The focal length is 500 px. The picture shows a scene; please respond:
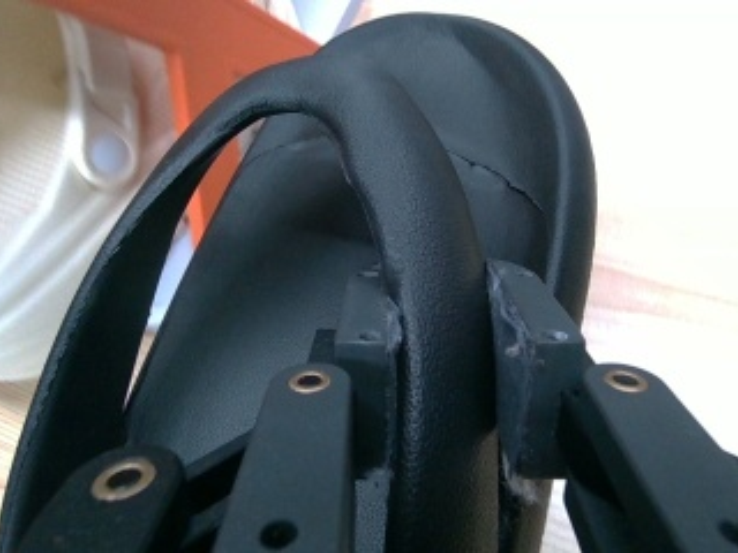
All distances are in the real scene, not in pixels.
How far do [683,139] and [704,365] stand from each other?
107mm

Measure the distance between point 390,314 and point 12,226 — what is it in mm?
220

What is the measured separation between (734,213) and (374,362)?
0.199 metres

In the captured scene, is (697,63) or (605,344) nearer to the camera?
(605,344)

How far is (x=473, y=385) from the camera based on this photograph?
0.272 feet

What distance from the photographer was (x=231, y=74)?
21.3 centimetres

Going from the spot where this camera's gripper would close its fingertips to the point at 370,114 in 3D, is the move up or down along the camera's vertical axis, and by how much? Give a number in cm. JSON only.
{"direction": "up", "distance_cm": 3.7}

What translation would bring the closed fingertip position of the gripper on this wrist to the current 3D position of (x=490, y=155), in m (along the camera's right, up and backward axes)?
(0.021, 0.043, -0.038)

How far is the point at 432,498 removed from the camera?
0.076m

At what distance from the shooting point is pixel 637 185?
21.4cm

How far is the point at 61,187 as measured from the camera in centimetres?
19.2

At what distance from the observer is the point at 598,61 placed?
0.826 feet

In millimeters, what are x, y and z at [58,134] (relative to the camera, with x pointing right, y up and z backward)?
(-146, 67, -245)

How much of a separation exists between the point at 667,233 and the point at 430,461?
175 mm

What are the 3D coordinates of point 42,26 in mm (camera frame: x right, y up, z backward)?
(-163, 126, -260)

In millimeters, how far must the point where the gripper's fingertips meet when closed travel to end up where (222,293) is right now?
85

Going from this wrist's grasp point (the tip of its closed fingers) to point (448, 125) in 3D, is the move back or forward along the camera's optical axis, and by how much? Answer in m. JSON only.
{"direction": "forward", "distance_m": 0.048}

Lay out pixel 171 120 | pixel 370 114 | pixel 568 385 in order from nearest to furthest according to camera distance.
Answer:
pixel 568 385, pixel 370 114, pixel 171 120

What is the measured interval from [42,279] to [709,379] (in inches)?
9.78

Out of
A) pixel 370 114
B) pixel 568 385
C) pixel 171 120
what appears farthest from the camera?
pixel 171 120

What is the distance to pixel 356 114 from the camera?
0.096 m

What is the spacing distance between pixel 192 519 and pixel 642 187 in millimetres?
218

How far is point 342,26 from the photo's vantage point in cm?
30.0

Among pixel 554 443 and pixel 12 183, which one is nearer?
pixel 554 443

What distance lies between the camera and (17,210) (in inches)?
9.10

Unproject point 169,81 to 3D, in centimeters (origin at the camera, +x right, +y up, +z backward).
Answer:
(-7.3, 7.2, -18.9)

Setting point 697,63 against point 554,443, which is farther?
point 697,63
